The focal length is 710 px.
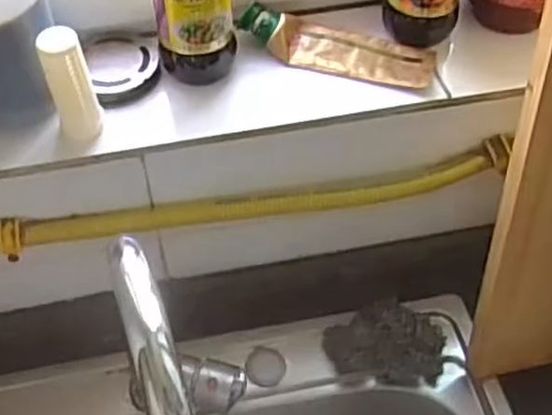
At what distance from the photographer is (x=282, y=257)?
29.08 inches

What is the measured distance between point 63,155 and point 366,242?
34.8 centimetres

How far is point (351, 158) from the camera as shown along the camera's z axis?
694 millimetres

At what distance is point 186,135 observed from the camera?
56.2 cm

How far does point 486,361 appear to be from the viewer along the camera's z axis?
2.228ft

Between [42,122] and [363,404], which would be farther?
[363,404]

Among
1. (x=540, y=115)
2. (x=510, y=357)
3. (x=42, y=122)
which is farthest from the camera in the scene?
(x=510, y=357)

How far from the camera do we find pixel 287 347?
0.717 meters

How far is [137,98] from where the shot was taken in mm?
574

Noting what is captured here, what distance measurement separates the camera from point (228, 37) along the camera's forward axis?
0.567m

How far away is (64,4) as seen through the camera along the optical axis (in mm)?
560

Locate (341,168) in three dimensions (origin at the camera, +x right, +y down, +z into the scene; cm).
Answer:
(6.4, -3.9, 69.7)

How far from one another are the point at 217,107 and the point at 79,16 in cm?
13.7

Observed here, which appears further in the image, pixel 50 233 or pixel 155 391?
pixel 50 233

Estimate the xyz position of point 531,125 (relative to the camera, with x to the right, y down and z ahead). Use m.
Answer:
(0.182, -0.058, 0.505)

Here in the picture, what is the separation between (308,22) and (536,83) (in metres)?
0.228

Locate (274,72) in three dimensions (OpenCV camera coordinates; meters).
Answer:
(-0.001, -0.114, 0.594)

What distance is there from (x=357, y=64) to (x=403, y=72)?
0.129ft

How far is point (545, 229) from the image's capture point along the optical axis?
574 millimetres

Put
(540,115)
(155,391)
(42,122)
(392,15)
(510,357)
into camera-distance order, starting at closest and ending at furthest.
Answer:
(155,391)
(540,115)
(42,122)
(392,15)
(510,357)

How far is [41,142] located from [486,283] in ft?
1.291

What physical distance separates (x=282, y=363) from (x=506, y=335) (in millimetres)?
215

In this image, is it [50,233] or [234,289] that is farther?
[234,289]
